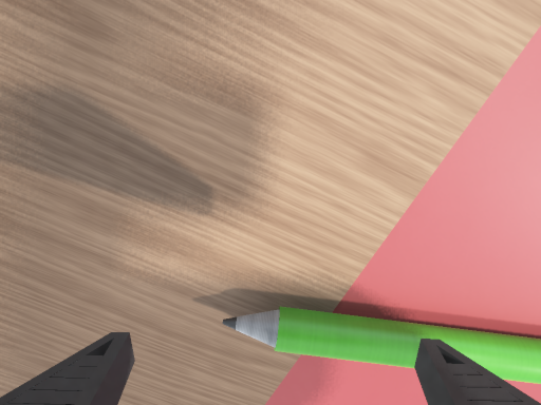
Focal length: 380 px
Query: How far away does the marker near (387,341) sit from the point where this was shot?
Result: 13.1 cm
Query: Please tell me the depth of the spot at (226,0) as seen from the camera.
Result: 10.0 cm
Query: Compute the depth of the spot at (297,107) in camera coordinates.
Result: 11.1 cm
Query: How far off is the spot at (451,8) from whoever took this picture?
Result: 9.8 cm
Query: How far does the spot at (161,130) lie from the point of view of this shot?
Result: 11.6 cm
Query: How do the spot at (501,368) and the spot at (514,6) compare, which is closer to the camera?
Result: the spot at (514,6)
